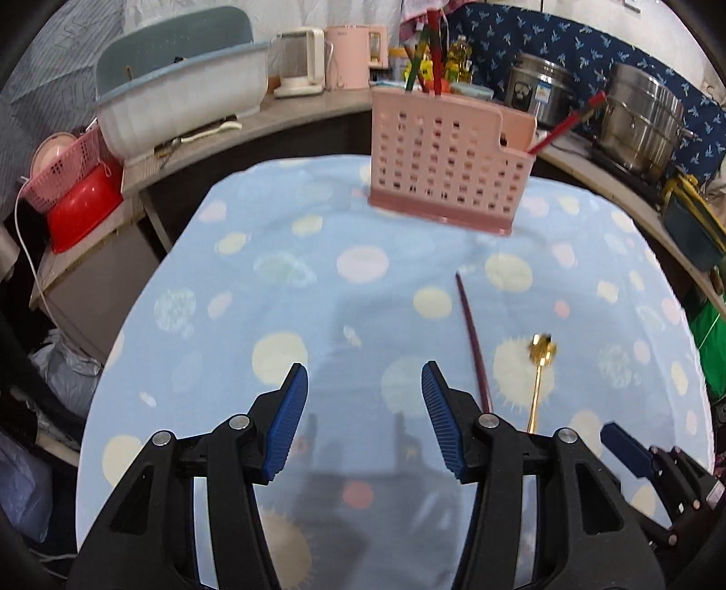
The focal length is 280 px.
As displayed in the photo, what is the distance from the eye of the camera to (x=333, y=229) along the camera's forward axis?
0.297 meters

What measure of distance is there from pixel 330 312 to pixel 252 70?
556mm

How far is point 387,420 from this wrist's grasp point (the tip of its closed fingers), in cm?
7.2

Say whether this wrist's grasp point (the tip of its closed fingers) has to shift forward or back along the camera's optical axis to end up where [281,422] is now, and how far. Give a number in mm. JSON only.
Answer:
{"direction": "back", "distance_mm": 48}

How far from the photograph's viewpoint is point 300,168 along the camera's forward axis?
1.263 ft

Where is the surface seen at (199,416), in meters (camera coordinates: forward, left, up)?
(0.171, 0.125, -0.093)

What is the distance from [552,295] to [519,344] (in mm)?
80

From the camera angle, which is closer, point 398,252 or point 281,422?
point 281,422

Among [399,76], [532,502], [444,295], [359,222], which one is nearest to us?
[532,502]

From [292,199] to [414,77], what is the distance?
209 millimetres

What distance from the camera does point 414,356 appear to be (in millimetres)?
209

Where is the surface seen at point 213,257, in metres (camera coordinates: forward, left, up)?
(0.277, 0.167, 0.042)

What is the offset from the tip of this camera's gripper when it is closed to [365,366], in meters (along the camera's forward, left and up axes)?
(0.073, -0.002, -0.019)

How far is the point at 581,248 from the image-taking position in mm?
286

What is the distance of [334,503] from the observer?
0.140m

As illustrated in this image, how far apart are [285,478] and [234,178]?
1.361 ft

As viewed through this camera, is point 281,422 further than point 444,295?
No

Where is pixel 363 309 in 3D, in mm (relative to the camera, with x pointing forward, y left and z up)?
(236, 0, -12)

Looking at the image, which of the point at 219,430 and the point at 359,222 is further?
the point at 359,222

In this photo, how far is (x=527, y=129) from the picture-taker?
24.4cm

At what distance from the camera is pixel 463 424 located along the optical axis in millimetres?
77

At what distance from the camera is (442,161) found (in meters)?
0.266

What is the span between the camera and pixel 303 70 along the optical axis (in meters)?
0.598

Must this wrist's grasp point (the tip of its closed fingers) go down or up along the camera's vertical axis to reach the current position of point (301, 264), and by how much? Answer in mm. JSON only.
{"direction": "up", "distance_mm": 64}

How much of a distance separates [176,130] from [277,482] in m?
0.617

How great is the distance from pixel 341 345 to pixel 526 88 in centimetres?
98.9

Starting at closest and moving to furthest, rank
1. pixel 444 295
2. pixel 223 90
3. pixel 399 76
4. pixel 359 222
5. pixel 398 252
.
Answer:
pixel 444 295
pixel 398 252
pixel 359 222
pixel 223 90
pixel 399 76
